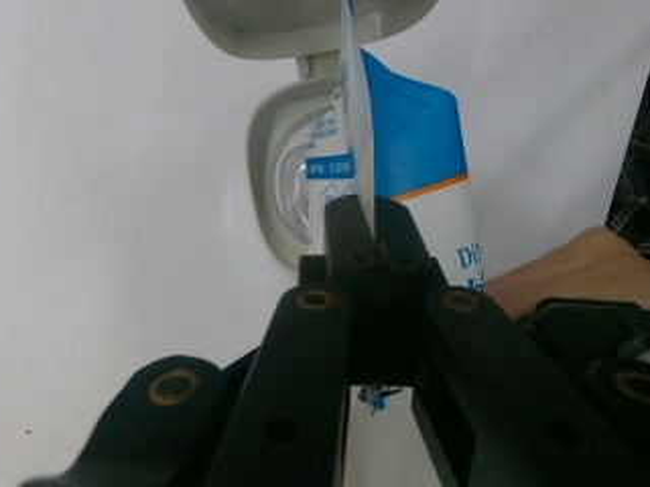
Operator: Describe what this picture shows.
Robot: A black gripper holds a blue and white packet beside an open grey container on a white surface, with part of a person's arm on the right.
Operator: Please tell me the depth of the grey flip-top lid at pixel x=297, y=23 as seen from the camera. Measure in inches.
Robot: 5.8
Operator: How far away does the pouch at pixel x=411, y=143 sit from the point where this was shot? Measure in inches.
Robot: 5.2
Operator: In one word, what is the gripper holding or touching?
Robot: Packet
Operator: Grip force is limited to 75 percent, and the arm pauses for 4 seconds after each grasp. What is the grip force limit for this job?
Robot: The grip force limit is 75 percent.
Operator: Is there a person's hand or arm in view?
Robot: Yes, on the right.
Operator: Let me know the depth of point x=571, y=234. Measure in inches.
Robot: 10.5
